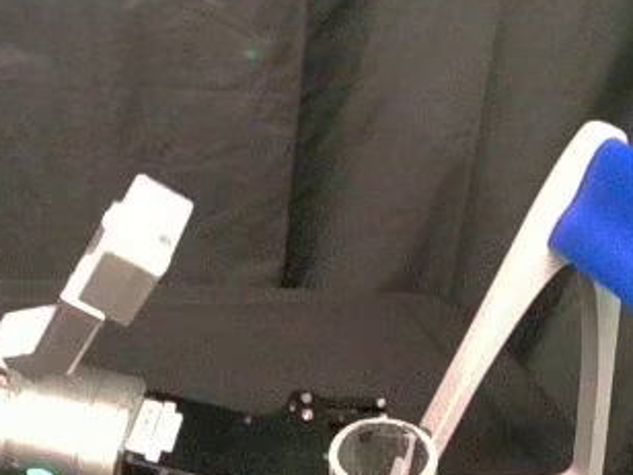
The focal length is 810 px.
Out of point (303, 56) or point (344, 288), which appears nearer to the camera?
point (303, 56)

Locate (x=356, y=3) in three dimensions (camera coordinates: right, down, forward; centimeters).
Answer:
(3.8, -22.1, 77.5)

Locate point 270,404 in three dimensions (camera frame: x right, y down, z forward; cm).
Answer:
(-3.8, 13.8, 66.6)

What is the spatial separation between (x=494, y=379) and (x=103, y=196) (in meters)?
0.42

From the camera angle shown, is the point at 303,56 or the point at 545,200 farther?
the point at 303,56

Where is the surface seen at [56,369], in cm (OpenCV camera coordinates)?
(-11.2, 5.7, 34.6)

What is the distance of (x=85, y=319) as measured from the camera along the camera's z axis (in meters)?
0.31

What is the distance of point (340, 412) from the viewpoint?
425 mm

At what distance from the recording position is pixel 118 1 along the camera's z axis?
2.389ft

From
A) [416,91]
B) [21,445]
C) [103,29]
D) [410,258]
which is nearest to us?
[21,445]

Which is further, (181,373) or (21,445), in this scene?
(181,373)

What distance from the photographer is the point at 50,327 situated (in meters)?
0.33

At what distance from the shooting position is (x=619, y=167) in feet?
1.46

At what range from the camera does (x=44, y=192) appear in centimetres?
79.1

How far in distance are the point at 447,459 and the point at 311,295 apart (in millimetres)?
286

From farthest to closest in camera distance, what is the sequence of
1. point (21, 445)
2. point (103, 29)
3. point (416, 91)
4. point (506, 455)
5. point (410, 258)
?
point (410, 258), point (416, 91), point (103, 29), point (506, 455), point (21, 445)

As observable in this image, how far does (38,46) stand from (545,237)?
1.625 ft

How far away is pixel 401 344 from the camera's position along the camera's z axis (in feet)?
2.62

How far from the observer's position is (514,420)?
2.262 ft

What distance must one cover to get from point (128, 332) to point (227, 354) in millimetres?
95

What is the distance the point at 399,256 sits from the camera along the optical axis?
0.89 m

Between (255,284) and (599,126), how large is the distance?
46.8cm

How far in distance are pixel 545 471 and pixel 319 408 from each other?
0.953ft
